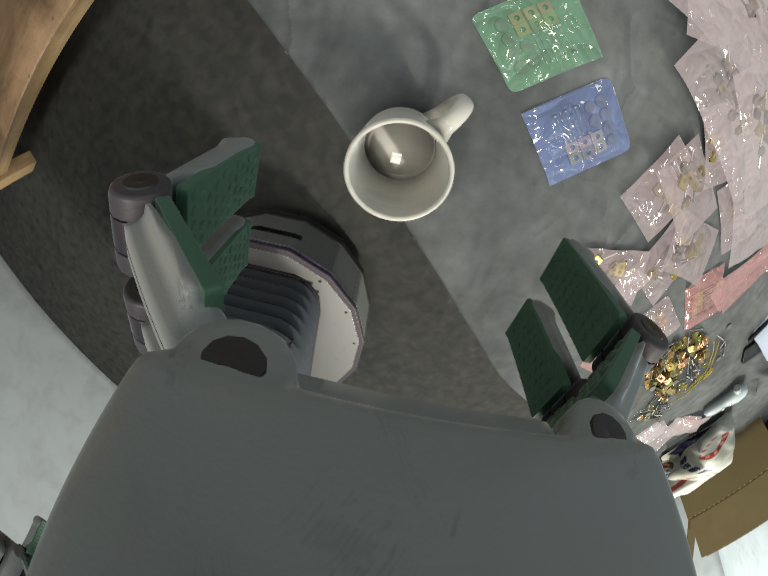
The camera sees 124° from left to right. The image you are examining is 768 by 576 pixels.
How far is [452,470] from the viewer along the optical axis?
1.32 inches

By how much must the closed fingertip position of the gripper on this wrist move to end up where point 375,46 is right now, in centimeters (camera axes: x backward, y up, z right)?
(-14.2, 20.3, -1.4)

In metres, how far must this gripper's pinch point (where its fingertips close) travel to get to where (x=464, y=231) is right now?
0.26

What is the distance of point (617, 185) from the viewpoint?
1.069 ft

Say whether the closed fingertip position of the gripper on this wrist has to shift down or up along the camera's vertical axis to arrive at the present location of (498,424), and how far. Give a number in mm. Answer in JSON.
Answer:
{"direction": "down", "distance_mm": 34}

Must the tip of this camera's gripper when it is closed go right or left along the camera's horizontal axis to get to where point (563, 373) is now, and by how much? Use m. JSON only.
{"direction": "right", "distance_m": 0.053}

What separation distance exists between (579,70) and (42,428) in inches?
94.14

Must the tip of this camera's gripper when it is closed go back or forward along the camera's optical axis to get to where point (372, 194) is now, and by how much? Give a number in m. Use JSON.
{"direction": "forward", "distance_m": 0.157}

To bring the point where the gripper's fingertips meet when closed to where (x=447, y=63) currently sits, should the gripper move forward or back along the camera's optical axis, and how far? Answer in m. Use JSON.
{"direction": "forward", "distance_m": 0.148}

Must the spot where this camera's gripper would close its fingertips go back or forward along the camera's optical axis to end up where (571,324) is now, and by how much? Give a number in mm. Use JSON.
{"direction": "back", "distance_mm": 23}

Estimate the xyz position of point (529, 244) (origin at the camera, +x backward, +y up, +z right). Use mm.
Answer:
(-378, 49, 164)

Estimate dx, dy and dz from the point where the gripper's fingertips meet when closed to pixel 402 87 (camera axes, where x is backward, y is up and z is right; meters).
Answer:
(-0.164, 0.170, 0.011)

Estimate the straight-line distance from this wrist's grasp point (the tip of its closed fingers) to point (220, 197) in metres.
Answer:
0.07

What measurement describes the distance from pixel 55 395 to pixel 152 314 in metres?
2.26

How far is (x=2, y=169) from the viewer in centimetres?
72.2

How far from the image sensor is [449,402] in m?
1.52

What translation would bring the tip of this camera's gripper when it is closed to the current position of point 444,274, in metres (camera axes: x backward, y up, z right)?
(-0.279, 0.001, 0.064)

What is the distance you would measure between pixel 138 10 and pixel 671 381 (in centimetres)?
161.7

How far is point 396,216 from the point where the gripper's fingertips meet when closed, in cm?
14.5

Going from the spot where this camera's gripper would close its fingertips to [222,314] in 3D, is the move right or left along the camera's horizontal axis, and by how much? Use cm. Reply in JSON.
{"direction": "left", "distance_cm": 3.2}
